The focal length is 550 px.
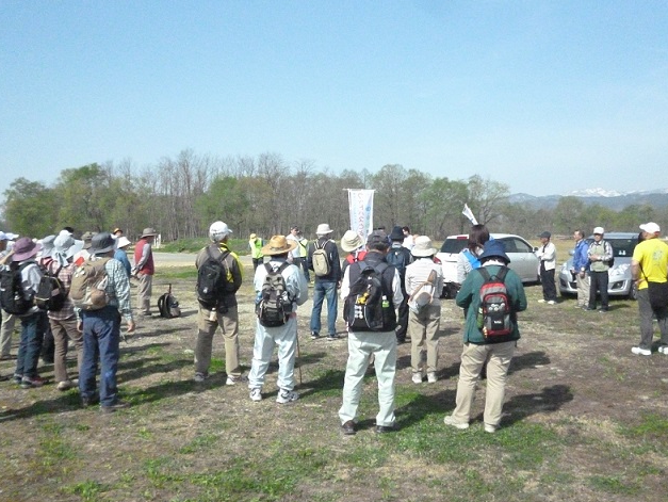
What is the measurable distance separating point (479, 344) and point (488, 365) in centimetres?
26

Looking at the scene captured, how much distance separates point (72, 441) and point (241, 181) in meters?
59.3

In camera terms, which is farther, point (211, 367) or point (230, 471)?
point (211, 367)

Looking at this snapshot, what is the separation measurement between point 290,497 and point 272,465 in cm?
60

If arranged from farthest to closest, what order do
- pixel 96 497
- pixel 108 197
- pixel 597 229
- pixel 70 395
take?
1. pixel 108 197
2. pixel 597 229
3. pixel 70 395
4. pixel 96 497

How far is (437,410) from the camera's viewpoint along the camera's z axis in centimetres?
609

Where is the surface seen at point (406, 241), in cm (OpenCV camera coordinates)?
(166, -22, 1250)

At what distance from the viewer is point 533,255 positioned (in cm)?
1777

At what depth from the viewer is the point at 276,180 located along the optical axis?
63.6 m

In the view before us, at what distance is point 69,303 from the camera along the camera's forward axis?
6947mm

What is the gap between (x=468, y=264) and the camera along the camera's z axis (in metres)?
8.45

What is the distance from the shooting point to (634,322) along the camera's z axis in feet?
36.7

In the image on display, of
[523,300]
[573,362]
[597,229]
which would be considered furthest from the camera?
[597,229]

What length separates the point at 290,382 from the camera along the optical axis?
640 centimetres

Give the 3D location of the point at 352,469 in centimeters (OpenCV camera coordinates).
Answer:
(16, 185, 466)

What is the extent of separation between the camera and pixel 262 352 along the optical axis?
6340 mm

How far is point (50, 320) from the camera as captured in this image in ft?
22.8

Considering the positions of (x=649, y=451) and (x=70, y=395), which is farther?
(x=70, y=395)

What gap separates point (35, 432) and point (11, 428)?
0.33 metres

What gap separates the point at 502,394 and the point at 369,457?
4.84ft

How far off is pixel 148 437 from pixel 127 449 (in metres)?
0.29

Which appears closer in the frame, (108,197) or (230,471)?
(230,471)

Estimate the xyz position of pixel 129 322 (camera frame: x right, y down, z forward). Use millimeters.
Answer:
(-2449, 854, 6653)
